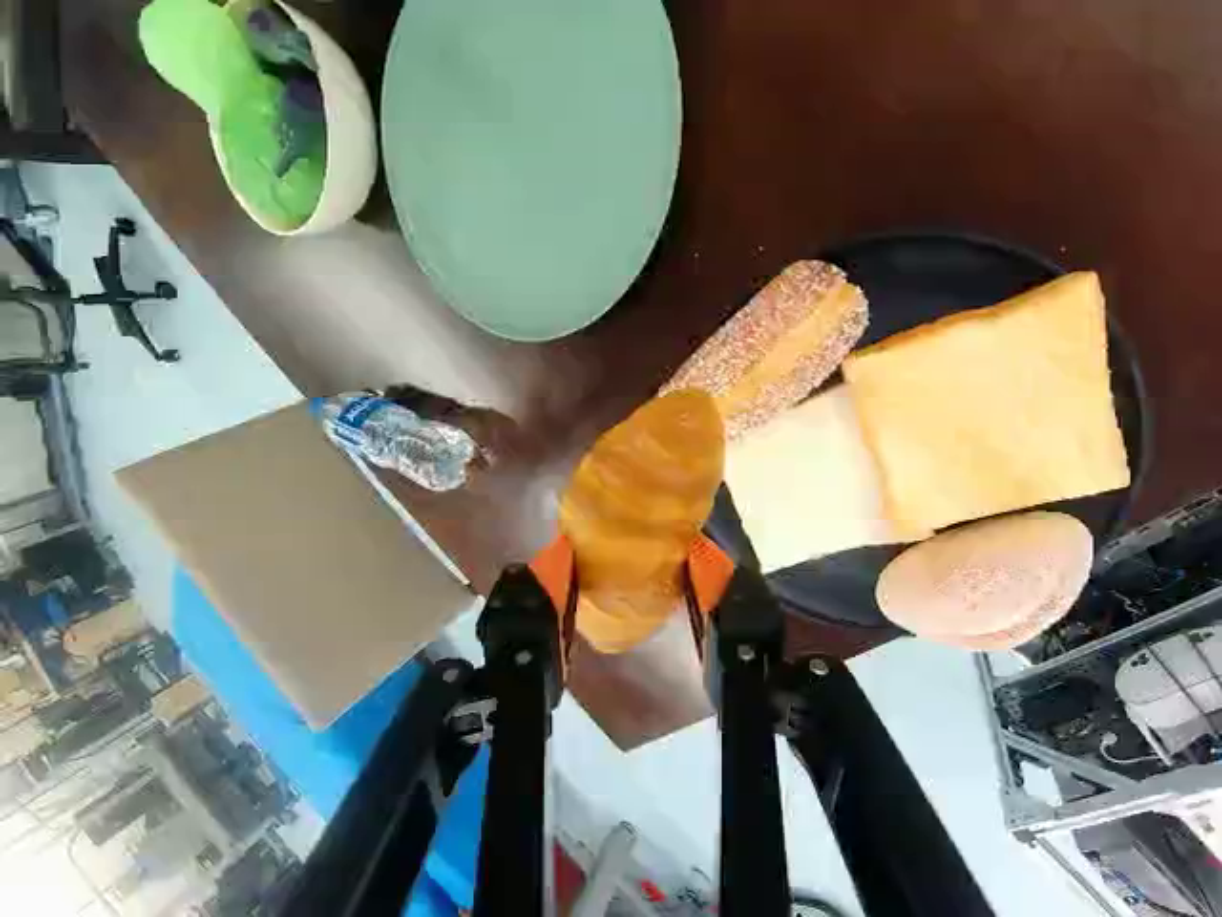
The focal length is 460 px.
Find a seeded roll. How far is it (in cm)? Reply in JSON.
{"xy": [785, 344], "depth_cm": 24.0}
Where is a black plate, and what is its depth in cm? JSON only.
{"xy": [936, 264], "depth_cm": 24.6}
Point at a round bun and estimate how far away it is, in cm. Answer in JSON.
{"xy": [990, 579], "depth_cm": 24.3}
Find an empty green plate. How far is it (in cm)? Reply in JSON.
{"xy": [531, 161], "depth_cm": 32.8}
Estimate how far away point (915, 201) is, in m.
0.248
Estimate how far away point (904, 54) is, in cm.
22.9
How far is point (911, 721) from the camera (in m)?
1.185
